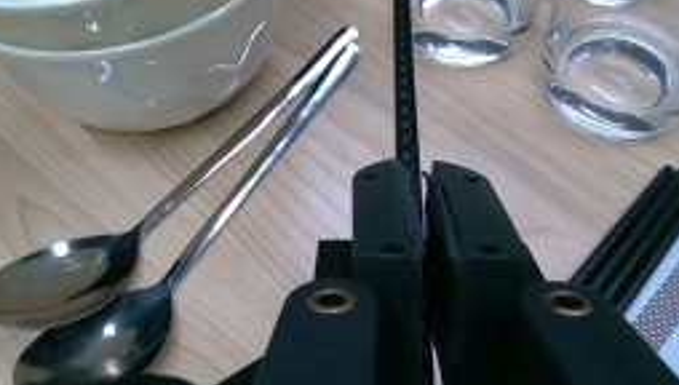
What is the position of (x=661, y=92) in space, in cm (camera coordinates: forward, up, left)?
(20.5, 3.7, -11.8)

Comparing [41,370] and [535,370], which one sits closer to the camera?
[535,370]

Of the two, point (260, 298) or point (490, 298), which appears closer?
point (490, 298)

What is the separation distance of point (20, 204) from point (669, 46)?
239 mm

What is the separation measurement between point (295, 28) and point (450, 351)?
223 millimetres

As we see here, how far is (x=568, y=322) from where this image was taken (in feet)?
0.22

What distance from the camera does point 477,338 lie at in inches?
3.03

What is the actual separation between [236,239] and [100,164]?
68mm

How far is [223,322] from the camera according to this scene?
0.20 metres

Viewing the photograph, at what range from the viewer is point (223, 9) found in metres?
0.19

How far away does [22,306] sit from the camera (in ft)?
0.60

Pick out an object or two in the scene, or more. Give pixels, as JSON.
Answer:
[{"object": "single black chopstick", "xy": [399, 33]}]

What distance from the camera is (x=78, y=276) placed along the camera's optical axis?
0.640ft

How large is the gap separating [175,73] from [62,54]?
3.5cm

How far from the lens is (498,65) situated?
25.6 centimetres

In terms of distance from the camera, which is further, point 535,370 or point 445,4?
point 445,4

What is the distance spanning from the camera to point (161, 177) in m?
0.23

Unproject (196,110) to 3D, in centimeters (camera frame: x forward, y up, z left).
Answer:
(22.6, 3.1, 5.5)
